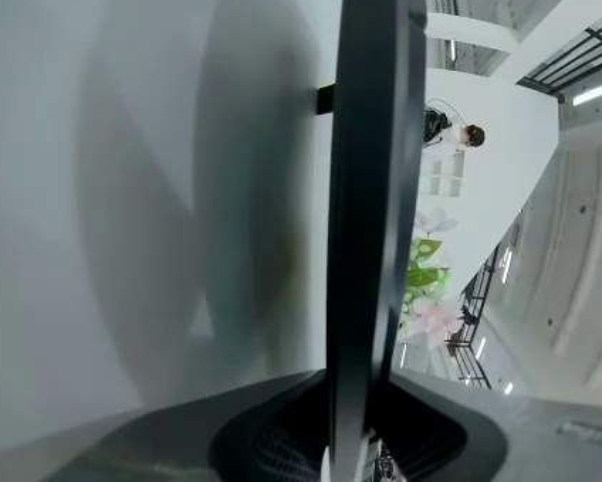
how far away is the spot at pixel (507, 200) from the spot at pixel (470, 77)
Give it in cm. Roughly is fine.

177cm

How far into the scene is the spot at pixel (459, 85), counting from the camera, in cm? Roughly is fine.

198cm

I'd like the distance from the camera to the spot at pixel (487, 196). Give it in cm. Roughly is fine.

218cm

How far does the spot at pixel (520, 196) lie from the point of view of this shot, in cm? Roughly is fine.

199cm

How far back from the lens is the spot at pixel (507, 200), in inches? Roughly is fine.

82in

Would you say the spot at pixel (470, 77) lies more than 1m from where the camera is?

yes

